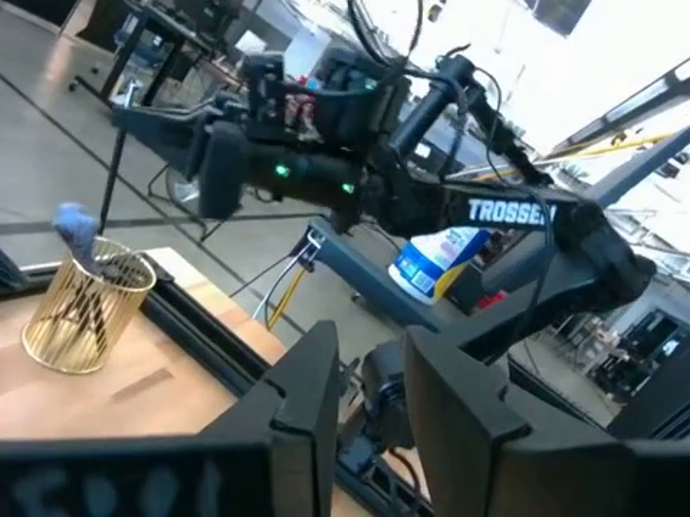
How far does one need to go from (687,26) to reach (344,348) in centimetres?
307.2

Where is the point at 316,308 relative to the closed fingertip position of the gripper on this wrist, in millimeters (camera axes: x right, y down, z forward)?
(-197, 310, 2992)

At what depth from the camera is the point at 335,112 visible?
391 millimetres

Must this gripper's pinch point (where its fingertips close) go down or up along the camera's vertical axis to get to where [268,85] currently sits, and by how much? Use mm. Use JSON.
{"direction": "up", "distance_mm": 154}

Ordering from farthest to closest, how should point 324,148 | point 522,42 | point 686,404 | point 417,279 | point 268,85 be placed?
point 522,42, point 686,404, point 417,279, point 324,148, point 268,85

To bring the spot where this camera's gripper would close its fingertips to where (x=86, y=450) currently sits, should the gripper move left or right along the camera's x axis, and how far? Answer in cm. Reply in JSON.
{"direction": "left", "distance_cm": 2.7}

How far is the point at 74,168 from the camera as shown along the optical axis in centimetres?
267.9

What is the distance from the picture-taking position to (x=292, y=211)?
4.54 m

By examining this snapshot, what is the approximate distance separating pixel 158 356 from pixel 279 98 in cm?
31.3

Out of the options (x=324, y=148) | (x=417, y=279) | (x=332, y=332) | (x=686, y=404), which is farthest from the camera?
(x=686, y=404)

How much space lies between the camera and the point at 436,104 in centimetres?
85.8

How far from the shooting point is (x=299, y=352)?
0.09 meters

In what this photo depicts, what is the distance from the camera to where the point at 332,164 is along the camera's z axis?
0.40 metres

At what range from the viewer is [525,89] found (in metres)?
3.88

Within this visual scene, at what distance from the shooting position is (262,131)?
0.37 m

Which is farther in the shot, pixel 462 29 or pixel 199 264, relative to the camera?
pixel 462 29

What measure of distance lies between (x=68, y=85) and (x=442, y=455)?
15.469 feet

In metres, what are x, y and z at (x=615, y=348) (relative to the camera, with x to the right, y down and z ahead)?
(2.421, 0.804, 4.182)

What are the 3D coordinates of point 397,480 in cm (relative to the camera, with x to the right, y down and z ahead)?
(6.2, 26.4, 54.9)

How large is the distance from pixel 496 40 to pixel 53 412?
4.36m

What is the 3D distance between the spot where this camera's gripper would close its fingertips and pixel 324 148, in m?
0.32

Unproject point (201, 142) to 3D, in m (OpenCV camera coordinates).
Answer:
(-0.112, -0.091, 0.363)

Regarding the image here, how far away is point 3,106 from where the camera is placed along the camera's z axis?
2795 mm

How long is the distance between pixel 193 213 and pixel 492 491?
3234mm

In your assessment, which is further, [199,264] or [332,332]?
[199,264]

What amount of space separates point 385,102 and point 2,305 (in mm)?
400

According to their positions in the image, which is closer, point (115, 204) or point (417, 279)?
point (417, 279)
